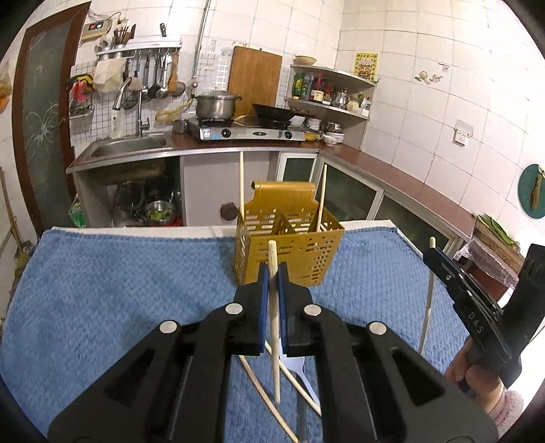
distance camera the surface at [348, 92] Approx. 155.1 centimetres
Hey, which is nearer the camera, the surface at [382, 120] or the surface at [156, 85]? The surface at [156, 85]
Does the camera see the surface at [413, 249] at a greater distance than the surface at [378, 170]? No
